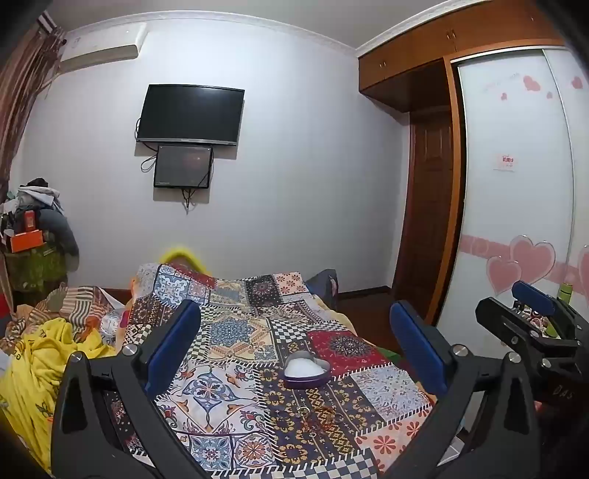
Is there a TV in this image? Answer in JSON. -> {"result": true}
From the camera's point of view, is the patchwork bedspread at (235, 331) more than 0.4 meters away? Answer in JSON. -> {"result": true}
